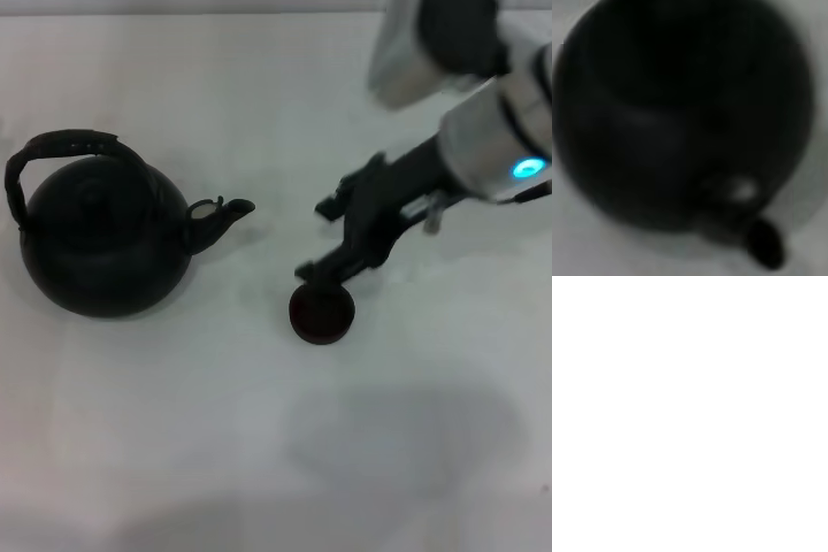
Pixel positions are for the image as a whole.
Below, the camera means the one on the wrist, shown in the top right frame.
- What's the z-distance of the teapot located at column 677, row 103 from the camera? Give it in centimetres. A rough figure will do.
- approx. 23 centimetres
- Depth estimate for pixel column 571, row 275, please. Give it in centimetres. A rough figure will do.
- approx. 28 centimetres
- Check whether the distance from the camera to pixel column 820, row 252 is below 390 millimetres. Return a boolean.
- true
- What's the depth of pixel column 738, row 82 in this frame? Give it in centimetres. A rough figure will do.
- approx. 24 centimetres
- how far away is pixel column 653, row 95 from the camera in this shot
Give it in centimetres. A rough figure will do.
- approx. 24 centimetres
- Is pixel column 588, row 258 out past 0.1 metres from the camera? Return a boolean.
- true
